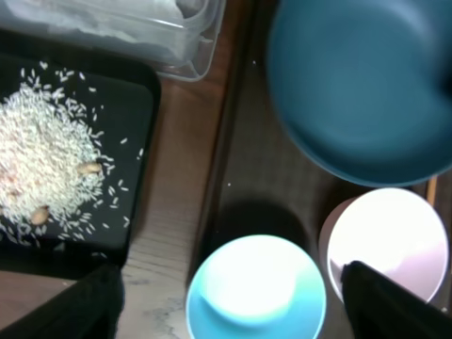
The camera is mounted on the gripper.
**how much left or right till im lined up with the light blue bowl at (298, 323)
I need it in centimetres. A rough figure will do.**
Roughly 6 cm right.

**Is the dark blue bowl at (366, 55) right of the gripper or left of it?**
Right, I think.

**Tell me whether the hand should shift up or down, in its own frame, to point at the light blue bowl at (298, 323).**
You'd move down.

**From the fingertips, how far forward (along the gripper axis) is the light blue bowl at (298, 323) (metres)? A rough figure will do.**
I'd say 0.12 m.

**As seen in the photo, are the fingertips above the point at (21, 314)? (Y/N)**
Y.

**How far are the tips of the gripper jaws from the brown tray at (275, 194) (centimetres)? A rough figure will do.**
The gap is 22 cm.

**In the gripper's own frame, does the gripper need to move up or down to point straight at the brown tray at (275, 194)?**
Move down.

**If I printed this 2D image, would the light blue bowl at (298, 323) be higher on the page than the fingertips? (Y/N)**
N.

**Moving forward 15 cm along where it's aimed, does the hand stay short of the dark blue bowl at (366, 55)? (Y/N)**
Y

